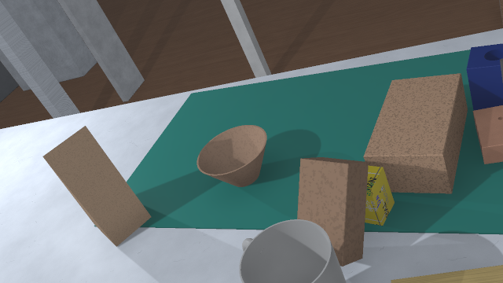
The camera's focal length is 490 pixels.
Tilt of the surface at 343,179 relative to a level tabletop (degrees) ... 50
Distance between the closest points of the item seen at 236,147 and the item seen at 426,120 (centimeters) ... 13.1
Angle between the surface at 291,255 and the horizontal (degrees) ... 87
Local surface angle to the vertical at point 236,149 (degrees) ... 31
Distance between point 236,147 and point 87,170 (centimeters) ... 19.1
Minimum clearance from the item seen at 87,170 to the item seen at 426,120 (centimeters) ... 29.9
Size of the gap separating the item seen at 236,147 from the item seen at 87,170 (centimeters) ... 9.0
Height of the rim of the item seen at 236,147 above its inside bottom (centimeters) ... 4.6
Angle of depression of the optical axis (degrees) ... 32
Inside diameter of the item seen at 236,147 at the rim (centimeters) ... 9.2
